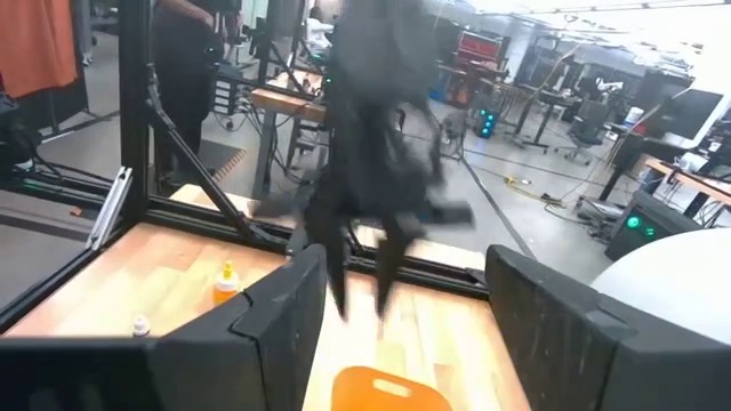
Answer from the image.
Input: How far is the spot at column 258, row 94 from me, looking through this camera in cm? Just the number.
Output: 185
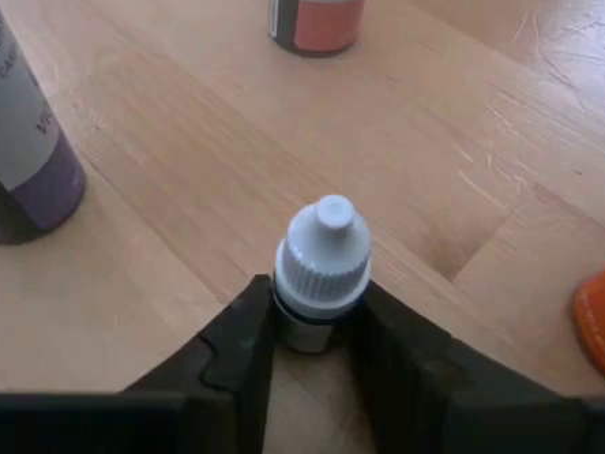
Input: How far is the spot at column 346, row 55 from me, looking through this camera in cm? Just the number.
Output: 17
